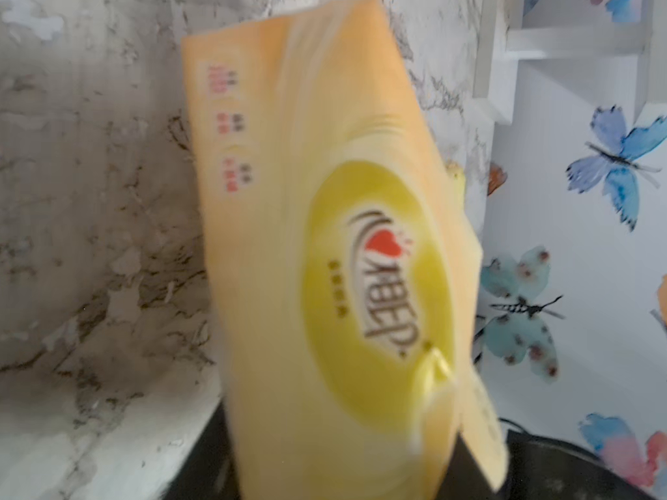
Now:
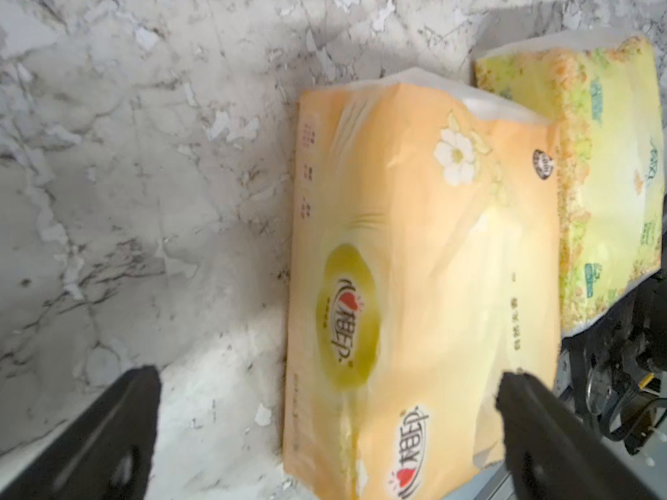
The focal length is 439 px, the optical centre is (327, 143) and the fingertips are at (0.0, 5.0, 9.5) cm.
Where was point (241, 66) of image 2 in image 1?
out of view
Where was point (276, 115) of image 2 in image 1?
[93, 35]
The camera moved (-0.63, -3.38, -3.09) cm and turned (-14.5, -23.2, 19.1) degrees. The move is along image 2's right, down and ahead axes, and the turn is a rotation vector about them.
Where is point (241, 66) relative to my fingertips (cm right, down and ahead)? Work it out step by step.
Same point in image 1: out of view, so can't triangulate
Estimated depth ≈ 14.7 cm
Right of the camera ≈ -2.9 cm
Down from the camera ≈ -2.4 cm
Offset = (right, down, depth) - fingertips = (-2.9, -2.4, 14.7) - (0.0, 5.0, 9.5) = (-2.9, -7.4, 5.2) cm
Would the fingertips close on that exact spot? no
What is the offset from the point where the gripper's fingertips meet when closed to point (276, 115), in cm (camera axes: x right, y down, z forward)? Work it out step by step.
Same point in image 1: (93, 35)
Lens distortion: small
Without the rotation = (93, 35) rotated by (14.5, 23.2, -19.1) degrees = (241, -16)
Shift in y = -16 - 115 = -131 px
Pixels from centre = -16 - 143 = -159 px
Depth = (focal length × move down - pixels from centre × move ahead) / shift = (439 × (-3.38) - (-159) × (-3.09)) / (-131) = (-1483.82 - 491.31) / (-131) = -1975.13 / (-131) = 15.1 cm
Right of the camera = (x - centre x) × depth / focal length = (276 - 327) × 15.1 / 439 = -1.8 cm
Down from the camera = (y - centre y) × depth / focal length = (115 - 143) × 15.1 / 439 = -1.0 cm
Offset = (right, down, depth) - fingertips = (-1.8, -1.0, 15.1) - (0.0, 5.0, 9.5) = (-1.8, -6.0, 5.6) cm
Would the fingertips close on that exact spot? no
